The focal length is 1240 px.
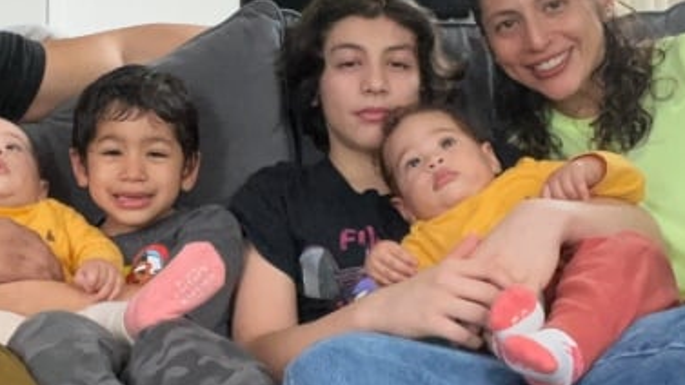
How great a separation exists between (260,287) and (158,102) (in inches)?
13.5

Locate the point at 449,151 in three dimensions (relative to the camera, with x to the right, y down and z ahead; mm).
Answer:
(139, -53, 1649)

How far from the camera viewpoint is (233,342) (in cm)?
146

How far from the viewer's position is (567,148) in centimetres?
181

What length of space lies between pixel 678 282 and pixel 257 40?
0.74m

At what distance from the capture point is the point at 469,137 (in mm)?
1687

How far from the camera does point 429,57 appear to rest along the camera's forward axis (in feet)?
6.06

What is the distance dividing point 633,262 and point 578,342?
16 centimetres

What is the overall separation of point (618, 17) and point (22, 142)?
0.89 meters

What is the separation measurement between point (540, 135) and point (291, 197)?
1.22ft

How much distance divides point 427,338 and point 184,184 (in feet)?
1.89

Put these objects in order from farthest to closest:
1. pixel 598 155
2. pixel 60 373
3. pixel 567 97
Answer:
pixel 567 97
pixel 598 155
pixel 60 373

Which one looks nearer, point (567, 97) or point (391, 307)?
point (391, 307)

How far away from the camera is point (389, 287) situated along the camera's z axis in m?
1.39

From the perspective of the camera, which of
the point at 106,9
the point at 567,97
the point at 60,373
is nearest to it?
the point at 60,373

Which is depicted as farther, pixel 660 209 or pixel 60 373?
pixel 660 209

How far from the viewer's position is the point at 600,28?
180 cm

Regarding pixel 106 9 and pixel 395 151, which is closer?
pixel 395 151

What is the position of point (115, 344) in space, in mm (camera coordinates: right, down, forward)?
(-261, 175, 1414)

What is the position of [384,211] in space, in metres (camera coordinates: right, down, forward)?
(0.06, 0.03, 1.71)

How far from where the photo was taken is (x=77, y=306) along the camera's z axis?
1557 mm

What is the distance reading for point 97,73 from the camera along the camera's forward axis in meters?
2.03

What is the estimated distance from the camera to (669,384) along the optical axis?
47.0 inches
